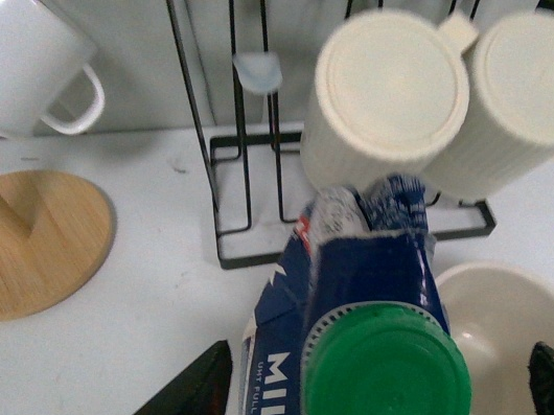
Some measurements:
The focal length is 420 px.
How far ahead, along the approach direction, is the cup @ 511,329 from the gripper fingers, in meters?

Roughly 0.13m ahead of the tips.

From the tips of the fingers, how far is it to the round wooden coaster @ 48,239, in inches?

Something like 11in.

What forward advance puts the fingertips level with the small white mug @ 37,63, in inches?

Around 6in forward.

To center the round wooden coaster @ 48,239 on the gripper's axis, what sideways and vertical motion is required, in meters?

Go 0.21m to the left and 0.07m down.

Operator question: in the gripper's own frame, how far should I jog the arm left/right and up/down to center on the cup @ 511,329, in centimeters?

Move 10cm to the right and 10cm down.

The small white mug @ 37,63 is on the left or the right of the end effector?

Looks like left.

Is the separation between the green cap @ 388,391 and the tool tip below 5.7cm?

yes

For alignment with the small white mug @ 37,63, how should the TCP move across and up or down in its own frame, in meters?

Go 0.16m to the left and 0.05m up.

